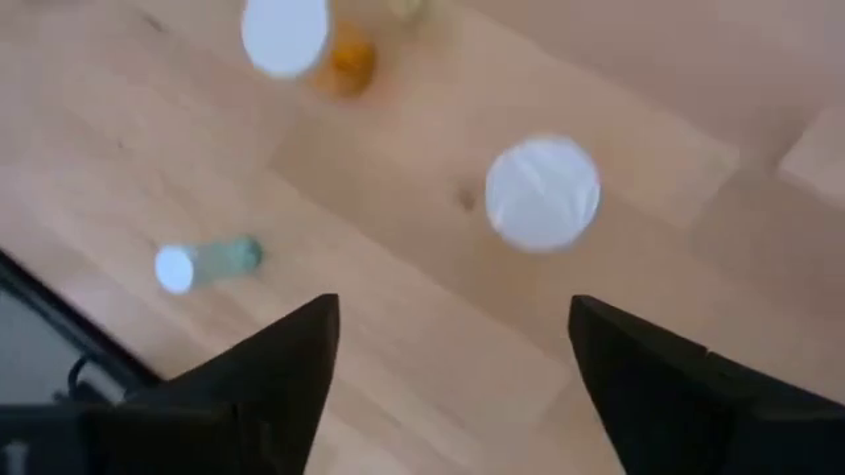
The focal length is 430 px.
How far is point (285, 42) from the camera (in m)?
0.19
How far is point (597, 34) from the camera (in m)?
0.22
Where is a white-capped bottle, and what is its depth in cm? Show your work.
Position in the image: (541, 194)
Opposite edges: (485, 193), (600, 193)
Apparent size = 600 - 485 = 115 px
True size: about 4.4 cm
Distance from the camera = focal length * true size / apparent size = 430 * 4.4 / 115 = 16.5 cm
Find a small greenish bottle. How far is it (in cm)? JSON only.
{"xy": [209, 261], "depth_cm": 24.2}
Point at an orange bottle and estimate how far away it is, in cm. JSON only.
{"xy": [310, 42], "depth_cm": 18.9}
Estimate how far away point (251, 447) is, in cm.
6.0
